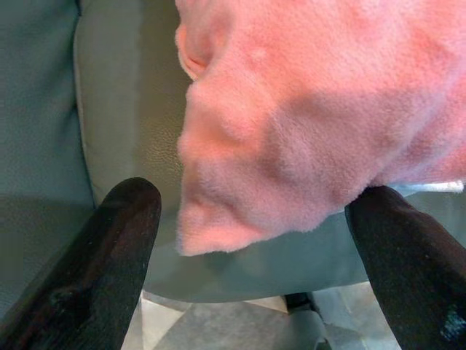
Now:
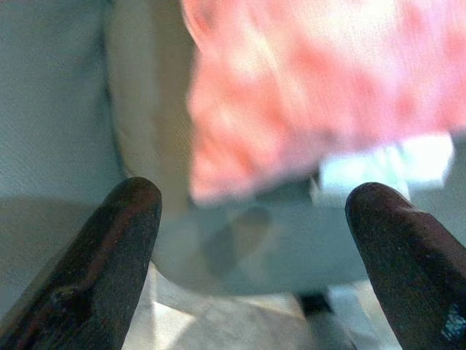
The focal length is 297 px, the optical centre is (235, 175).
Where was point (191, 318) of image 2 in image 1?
[179, 314]
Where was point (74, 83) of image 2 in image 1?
[46, 96]
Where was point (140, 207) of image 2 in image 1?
on the gripper
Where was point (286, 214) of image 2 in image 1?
hidden
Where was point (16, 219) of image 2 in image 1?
out of view
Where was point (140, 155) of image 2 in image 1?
[112, 166]
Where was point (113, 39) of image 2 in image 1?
[86, 51]
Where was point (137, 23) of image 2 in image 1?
[109, 35]
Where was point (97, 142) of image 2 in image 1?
[70, 153]
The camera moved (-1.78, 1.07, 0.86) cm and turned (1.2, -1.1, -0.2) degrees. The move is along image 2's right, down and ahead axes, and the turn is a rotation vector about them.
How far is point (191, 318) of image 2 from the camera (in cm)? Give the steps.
Match in image 1: (179, 314)
Lens distortion: small
With the camera's turn undone = (179, 314) rotated by (-1.2, 1.1, 0.2) degrees = (184, 321)
Disparity in x = 184 − 191 = -7 px, too small to triangulate
Estimated depth ≈ 67.3 cm
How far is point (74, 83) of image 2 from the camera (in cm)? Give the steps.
Match in image 1: (46, 96)
Lens distortion: small
With the camera's turn undone = (46, 96) rotated by (-1.2, 1.1, 0.2) degrees = (55, 103)
Disparity in y = 103 − 83 = 20 px
Pixels from centre = 103 − 175 = -72 px
Depth = (focal length × move down − pixels from centre × move ahead) ÷ disparity = (297 × 1.07 − (-72) × 0.86) ÷ 20 = (317.79 − (-61.92)) ÷ 20 = 379.71 ÷ 20 = 19.0 cm
